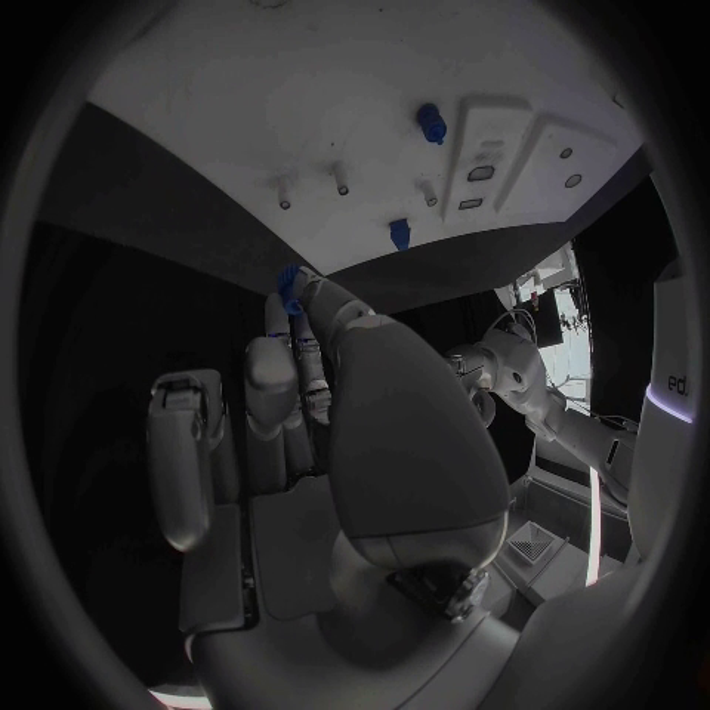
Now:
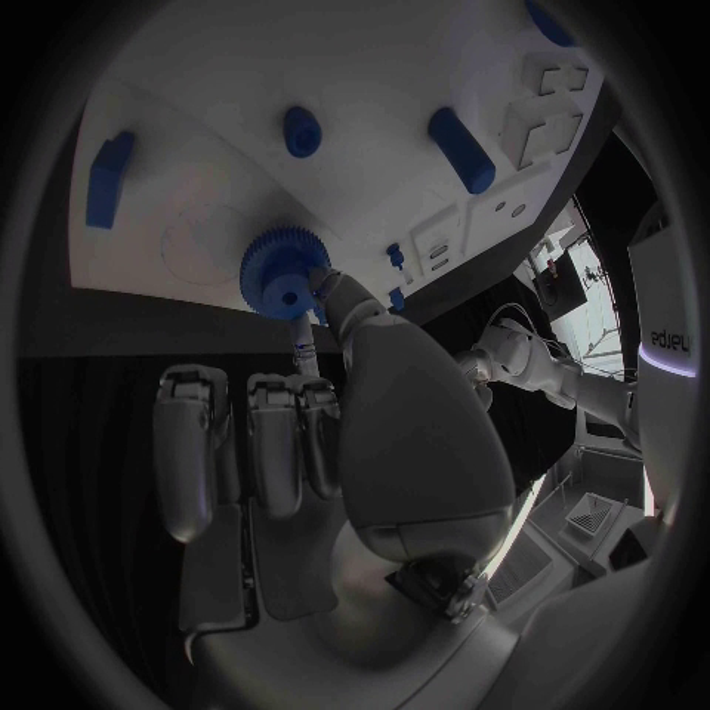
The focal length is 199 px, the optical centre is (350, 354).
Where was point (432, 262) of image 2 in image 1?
[465, 192]
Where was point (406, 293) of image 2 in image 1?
[409, 240]
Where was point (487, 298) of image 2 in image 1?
[468, 308]
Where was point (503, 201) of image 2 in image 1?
[570, 151]
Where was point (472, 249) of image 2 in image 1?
[507, 208]
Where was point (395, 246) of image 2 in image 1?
[434, 111]
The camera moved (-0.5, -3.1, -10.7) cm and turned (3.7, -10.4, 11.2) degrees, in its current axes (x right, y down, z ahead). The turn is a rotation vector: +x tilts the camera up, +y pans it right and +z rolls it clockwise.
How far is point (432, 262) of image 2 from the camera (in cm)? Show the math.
Same point in image 1: (465, 192)
Lens distortion: too large to triangulate
Depth ~ 23.2 cm
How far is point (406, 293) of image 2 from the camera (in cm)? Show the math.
Same point in image 1: (409, 240)
Lens distortion: too large to triangulate
Depth ~ 32.2 cm
